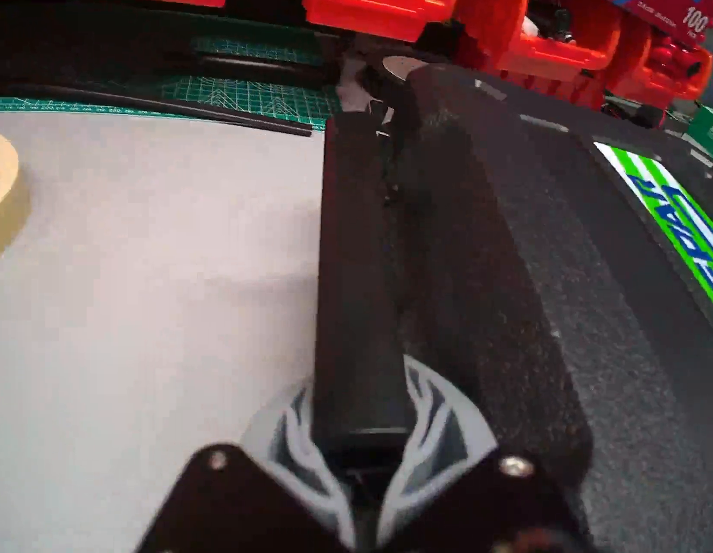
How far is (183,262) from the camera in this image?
21.6 centimetres

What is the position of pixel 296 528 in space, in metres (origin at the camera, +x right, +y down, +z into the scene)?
(-0.010, 0.040, 0.064)

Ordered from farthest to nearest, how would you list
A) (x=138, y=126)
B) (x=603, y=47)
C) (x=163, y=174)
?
(x=603, y=47) > (x=138, y=126) > (x=163, y=174)

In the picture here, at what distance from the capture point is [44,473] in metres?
0.137

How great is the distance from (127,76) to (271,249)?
226 millimetres

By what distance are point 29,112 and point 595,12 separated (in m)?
0.451

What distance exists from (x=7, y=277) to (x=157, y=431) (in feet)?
0.367

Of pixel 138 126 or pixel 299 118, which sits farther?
pixel 299 118

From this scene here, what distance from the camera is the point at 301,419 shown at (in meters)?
0.095

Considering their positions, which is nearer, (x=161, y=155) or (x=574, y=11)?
(x=161, y=155)

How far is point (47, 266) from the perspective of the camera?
0.194 meters

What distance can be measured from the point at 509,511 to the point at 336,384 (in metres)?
0.044

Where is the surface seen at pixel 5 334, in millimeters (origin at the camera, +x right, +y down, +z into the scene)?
(-154, 26, 166)

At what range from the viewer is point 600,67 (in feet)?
1.043

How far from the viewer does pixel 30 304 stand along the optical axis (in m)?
0.178

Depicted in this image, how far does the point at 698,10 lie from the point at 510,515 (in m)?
0.441

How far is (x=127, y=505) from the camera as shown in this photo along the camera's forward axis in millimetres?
139

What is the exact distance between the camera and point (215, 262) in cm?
22.2

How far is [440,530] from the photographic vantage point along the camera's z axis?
0.200ft

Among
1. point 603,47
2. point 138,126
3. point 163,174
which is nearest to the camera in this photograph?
point 163,174

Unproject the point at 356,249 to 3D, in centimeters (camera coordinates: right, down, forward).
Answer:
(0.0, -0.8, 12.1)

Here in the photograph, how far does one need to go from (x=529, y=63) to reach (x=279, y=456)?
350mm

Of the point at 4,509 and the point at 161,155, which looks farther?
the point at 161,155
